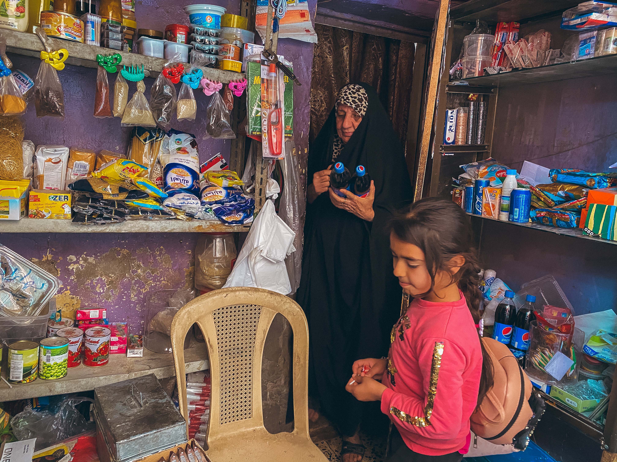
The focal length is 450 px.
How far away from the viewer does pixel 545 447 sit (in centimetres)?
221

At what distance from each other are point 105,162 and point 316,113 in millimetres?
1256

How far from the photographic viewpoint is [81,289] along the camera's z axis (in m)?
1.88

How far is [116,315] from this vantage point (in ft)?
6.46

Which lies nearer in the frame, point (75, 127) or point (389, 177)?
point (75, 127)

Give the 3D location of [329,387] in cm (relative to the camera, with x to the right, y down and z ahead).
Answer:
(11, 80, 231)

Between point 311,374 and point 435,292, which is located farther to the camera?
point 311,374

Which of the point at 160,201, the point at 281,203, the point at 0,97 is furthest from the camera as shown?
the point at 281,203

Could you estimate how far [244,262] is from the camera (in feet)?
5.93

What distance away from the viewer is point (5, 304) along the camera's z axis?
4.76 ft

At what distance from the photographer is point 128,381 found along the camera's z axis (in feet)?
4.88

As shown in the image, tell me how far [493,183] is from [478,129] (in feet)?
1.60

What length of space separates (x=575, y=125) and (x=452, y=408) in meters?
1.49

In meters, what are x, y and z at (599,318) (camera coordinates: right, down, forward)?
(1.19, 0.36, 1.85)

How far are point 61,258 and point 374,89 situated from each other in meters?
1.63

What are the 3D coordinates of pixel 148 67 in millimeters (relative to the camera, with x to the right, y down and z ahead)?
(-525, -537, 1491)

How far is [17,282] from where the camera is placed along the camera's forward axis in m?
1.50

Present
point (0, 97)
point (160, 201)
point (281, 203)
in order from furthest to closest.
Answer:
point (281, 203) → point (160, 201) → point (0, 97)

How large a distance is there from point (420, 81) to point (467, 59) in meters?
0.51

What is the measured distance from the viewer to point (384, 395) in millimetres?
1386

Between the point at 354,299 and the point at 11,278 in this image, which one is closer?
the point at 11,278

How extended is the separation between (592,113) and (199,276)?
1852 millimetres

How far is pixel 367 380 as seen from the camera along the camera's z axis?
146 centimetres
